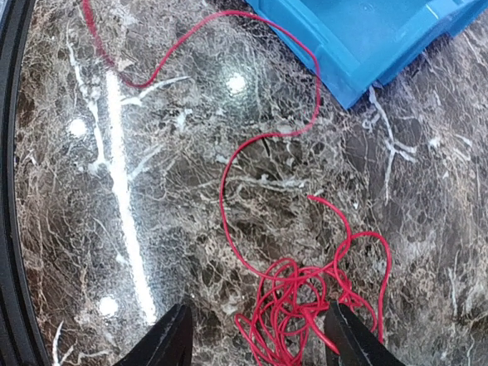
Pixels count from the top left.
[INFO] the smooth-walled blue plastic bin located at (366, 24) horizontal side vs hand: Right.
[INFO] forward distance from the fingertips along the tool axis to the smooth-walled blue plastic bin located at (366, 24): 21.1 centimeters.
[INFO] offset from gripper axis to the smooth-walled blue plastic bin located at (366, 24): 10.3 centimeters to the right, 11.6 centimeters up.
